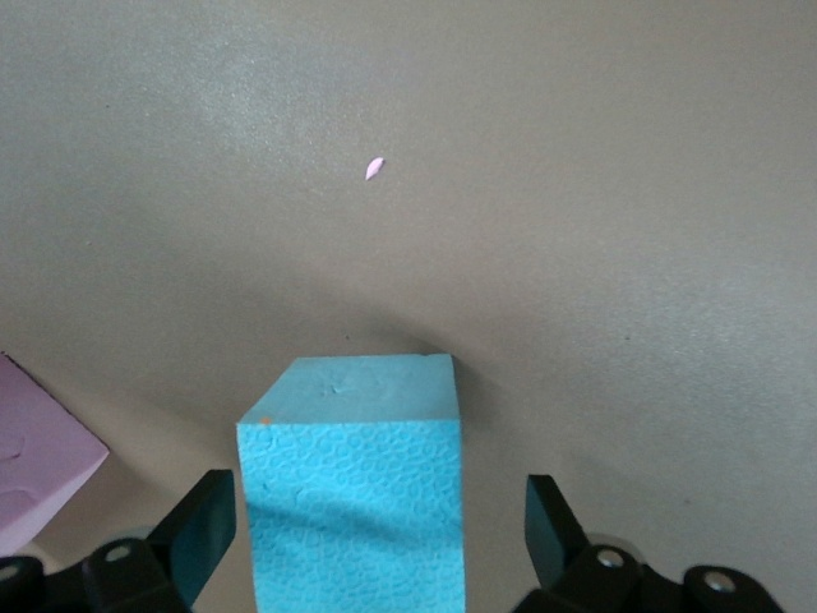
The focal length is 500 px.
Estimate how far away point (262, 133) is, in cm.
17.6
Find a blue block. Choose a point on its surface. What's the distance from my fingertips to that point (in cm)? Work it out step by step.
Where the fingertips would meet: pixel (381, 499), depth ≈ 16.4 cm
Blue block: pixel (350, 443), depth ≈ 12.9 cm
Ahead = object depth − fingertip depth = 12.9 − 16.4 = -3.5 cm
Right of the fingertips ≈ -0.6 cm
Down from the fingertips ≈ -2.8 cm
Total distance = √(ahead² + right² + down²) = √((-3.5)² + (-0.6)² + (-2.8)²) = 4.5 cm
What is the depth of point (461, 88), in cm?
16.9
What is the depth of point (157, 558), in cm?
10.9
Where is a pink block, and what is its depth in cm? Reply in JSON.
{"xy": [49, 454], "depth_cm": 18.0}
